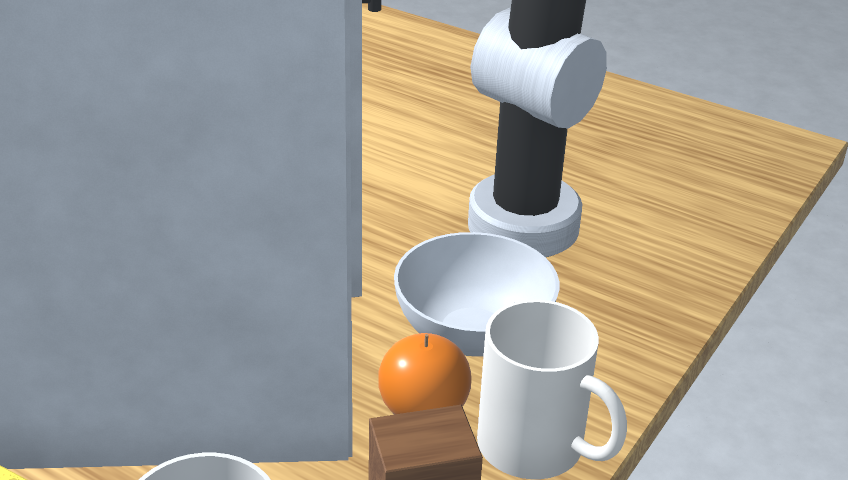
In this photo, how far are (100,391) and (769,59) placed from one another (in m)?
2.982

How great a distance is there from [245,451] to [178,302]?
0.138 metres

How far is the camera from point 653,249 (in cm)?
105.5

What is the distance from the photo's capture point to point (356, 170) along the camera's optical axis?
90.8 cm

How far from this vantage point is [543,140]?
98.8cm

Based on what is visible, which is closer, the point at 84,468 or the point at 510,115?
the point at 84,468

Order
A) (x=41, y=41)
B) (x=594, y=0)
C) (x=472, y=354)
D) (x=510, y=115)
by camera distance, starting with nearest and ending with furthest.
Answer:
(x=41, y=41)
(x=472, y=354)
(x=510, y=115)
(x=594, y=0)

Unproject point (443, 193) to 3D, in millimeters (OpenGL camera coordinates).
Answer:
(19, 45, -1122)

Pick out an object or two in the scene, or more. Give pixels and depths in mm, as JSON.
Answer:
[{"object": "bowl", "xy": [469, 284], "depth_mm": 980}]

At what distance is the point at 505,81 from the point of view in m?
0.959

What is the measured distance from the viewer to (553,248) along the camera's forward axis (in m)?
1.031

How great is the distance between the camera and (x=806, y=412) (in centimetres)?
217.1

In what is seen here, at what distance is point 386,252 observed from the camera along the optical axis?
1038 mm

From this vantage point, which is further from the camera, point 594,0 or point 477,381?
point 594,0

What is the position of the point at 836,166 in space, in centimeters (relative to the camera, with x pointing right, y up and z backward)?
(43.1, 7.7, -121.3)

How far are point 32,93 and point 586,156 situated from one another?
0.663 m

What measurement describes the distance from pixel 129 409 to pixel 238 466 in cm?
13.1

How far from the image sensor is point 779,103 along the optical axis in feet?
10.465
